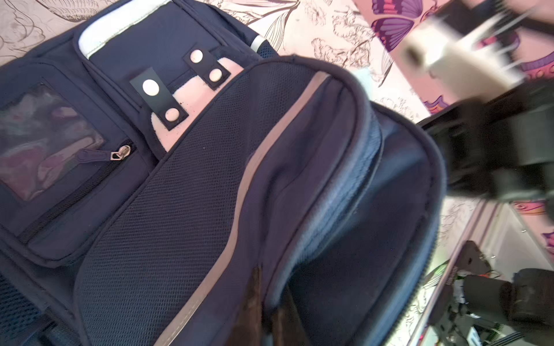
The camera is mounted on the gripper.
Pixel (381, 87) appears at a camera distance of 0.441 meters.
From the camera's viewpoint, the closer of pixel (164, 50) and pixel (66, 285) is pixel (66, 285).
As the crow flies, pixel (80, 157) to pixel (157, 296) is 0.144 meters.
